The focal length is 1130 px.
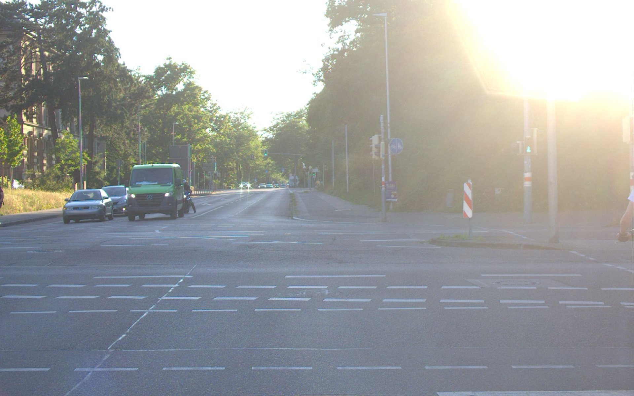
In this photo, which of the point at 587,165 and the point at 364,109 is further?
the point at 364,109

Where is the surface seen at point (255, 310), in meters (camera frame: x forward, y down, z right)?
(13.22, 1.35, -0.70)

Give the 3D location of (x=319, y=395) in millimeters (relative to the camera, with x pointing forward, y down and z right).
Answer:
(8037, 1420, 34)

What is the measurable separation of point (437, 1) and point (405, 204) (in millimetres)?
9409

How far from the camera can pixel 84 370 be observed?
9.06 m

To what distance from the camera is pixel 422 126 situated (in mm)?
49089

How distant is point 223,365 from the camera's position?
30.5 ft

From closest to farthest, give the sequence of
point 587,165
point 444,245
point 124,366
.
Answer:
point 124,366 < point 444,245 < point 587,165

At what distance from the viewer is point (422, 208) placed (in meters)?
48.3

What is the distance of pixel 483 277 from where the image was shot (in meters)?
17.1

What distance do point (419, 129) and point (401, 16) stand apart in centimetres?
764

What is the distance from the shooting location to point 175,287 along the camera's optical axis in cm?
1591

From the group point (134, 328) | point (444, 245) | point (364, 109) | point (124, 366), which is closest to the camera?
point (124, 366)

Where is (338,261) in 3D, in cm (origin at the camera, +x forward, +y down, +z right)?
(2050, 122, 43)

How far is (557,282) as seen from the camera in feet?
53.3

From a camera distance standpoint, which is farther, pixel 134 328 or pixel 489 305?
pixel 489 305

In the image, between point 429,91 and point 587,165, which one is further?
point 429,91

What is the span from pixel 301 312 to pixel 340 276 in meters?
4.51

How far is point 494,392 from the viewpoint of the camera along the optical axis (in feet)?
26.6

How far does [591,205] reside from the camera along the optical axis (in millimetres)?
43279

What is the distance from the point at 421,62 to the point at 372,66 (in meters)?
3.71

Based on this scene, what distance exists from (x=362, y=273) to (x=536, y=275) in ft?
8.96

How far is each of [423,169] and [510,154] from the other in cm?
369
